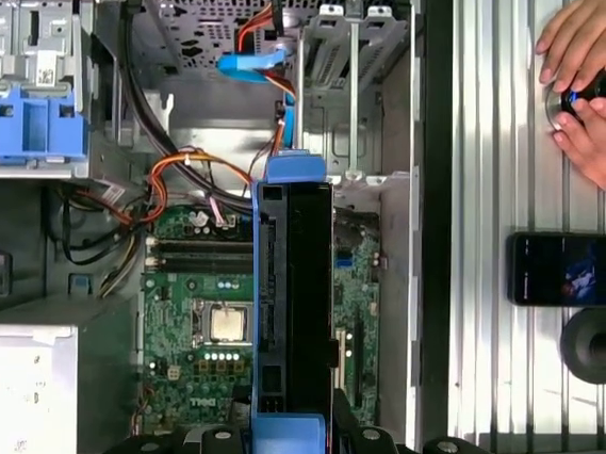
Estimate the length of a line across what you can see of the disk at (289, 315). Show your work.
True size ~ 2.4 cm
Edges: (252, 315), (330, 316)
Size in pixels = sqrt((330 - 252)**2 + (316 - 315)**2) = 78 px
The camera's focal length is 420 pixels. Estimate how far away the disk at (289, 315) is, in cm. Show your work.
Distance from the camera = focal length * true size / size in pixels = 420 * 2.4 / 78 = 12.9 cm
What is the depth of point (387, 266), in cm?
41.8
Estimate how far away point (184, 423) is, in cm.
43.7
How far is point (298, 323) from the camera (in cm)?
12.8
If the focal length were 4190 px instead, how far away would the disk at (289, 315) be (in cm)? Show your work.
Distance from the camera = focal length * true size / size in pixels = 4190 * 2.4 / 78 = 128.9 cm
